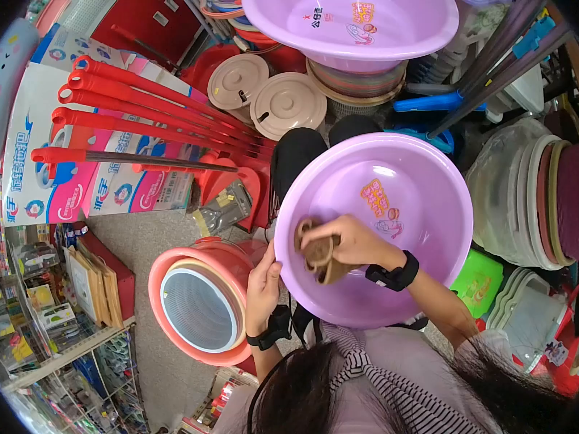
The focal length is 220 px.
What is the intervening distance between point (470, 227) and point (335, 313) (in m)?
0.27

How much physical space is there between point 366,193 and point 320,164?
5.97 inches

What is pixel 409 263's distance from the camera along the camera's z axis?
0.28 metres

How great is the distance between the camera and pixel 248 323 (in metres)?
0.33

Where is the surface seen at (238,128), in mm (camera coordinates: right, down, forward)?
(-163, -286, 662)

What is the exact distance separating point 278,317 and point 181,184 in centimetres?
71.3

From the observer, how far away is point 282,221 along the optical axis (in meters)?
0.31

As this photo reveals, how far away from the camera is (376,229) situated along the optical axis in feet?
1.33

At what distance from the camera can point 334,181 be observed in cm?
39.1

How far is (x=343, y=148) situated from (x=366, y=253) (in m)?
0.15

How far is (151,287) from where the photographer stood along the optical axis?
0.52 m

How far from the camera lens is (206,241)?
60.2cm

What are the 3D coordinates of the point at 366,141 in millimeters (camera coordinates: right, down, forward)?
(100, -98, 266)

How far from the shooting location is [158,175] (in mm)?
645

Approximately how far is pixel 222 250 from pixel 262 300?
30.9 cm

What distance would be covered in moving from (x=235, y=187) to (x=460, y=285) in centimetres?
87.4

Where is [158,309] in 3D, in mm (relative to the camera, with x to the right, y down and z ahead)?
(-372, 265, 513)

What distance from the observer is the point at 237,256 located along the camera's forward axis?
58.0 centimetres
